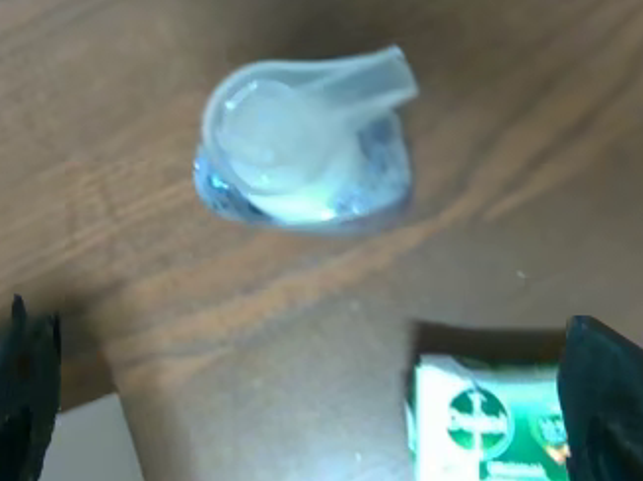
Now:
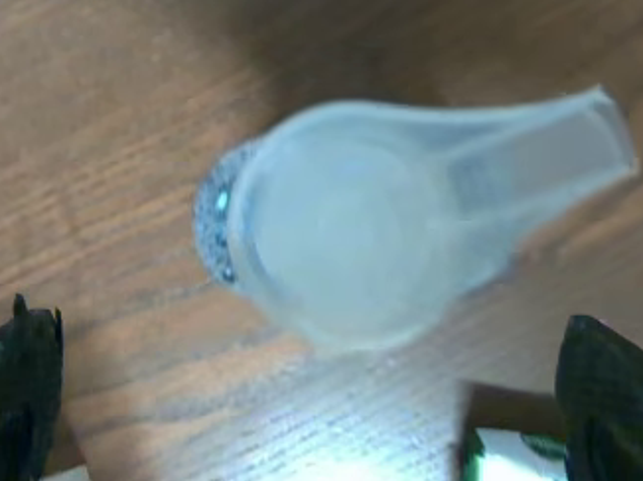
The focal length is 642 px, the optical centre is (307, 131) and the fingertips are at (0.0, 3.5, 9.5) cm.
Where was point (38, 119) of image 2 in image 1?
[83, 126]
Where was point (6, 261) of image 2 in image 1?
[58, 235]
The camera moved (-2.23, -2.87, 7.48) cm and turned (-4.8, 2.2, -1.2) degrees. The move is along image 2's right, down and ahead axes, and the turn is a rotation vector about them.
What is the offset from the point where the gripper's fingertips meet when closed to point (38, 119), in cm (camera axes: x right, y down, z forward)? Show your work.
Same point in image 1: (83, 126)
Lens distortion: small
With the camera's turn undone = (83, 126) rotated by (4.8, -2.2, 1.2) degrees = (55, 67)
Shift in y = 67 - 119 = -52 px
Pixels from centre = 67 - 131 = -64 px
Depth = (focal length * move down - pixels from centre * move ahead) / shift = (642 * (-2.87) - (-64) * 7.48) / (-52) = (-1842.54 - (-478.72)) / (-52) = -1363.82 / (-52) = 26.2 cm
Right of the camera = (x - centre x) * depth / focal length = (38 - 307) * 26.2 / 642 = -11.0 cm
Down from the camera = (y - centre y) * depth / focal length = (119 - 131) * 26.2 / 642 = -0.5 cm
Offset = (right, down, depth) - fingertips = (-11.0, -0.5, 26.2) - (0.0, 3.5, 9.5) = (-11.0, -4.0, 16.7) cm
Between the fingers? no
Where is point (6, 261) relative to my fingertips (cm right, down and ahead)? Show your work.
Same point in image 1: (58, 235)
Lens distortion: small
With the camera's turn undone = (58, 235) rotated by (4.8, -2.2, 1.2) degrees = (30, 176)
Shift in y = 176 - 261 = -85 px
Pixels from centre = 176 - 131 = 45 px
Depth = (focal length * move down - pixels from centre * move ahead) / shift = (642 * (-2.87) - 45 * 7.48) / (-85) = (-1842.54 - 336.6) / (-85) = -2179.14 / (-85) = 25.6 cm
Right of the camera = (x - centre x) * depth / focal length = (6 - 307) * 25.6 / 642 = -12.0 cm
Down from the camera = (y - centre y) * depth / focal length = (261 - 131) * 25.6 / 642 = 5.2 cm
Offset = (right, down, depth) - fingertips = (-12.0, 5.2, 25.6) - (0.0, 3.5, 9.5) = (-12.0, 1.7, 16.1) cm
Between the fingers? no
